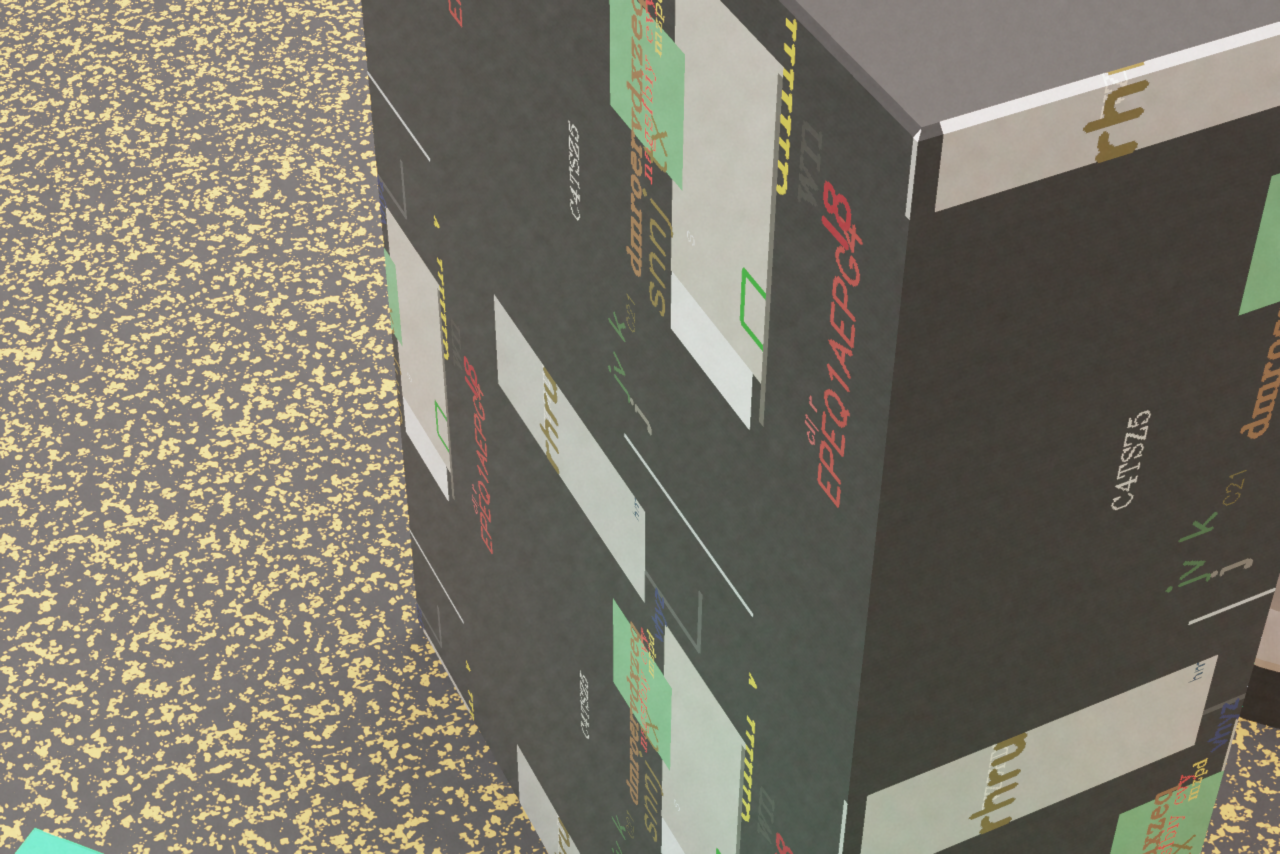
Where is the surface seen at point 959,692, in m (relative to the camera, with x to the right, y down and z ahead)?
(0.036, 0.030, 0.258)

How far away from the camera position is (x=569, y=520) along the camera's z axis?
32.9 cm

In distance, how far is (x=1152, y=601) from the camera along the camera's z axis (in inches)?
10.41

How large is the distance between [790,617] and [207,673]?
0.201m

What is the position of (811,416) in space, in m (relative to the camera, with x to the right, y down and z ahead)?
(0.018, -0.001, 0.238)

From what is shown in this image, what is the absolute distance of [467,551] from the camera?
15.34 inches

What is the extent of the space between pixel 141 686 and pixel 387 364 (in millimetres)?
101

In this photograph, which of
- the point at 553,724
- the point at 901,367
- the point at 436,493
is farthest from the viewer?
the point at 436,493

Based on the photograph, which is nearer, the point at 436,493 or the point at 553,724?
the point at 553,724

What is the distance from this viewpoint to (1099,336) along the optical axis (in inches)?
8.98

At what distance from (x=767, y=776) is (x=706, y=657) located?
0.018 metres

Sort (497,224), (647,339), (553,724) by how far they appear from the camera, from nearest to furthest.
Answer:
(647,339) < (497,224) < (553,724)

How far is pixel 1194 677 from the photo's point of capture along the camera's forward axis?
0.918 feet

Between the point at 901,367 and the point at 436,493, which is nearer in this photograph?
the point at 901,367

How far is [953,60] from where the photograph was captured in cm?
20.7

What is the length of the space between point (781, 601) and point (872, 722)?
0.71 inches

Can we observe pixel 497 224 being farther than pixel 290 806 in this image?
No

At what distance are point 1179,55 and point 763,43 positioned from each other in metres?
0.040

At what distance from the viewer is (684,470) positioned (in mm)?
278

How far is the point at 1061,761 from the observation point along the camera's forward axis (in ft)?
0.912

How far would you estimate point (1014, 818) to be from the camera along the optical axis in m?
0.282

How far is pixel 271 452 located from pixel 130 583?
4.5cm

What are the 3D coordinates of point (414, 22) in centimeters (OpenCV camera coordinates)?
(-3.2, -5.8, 32.5)
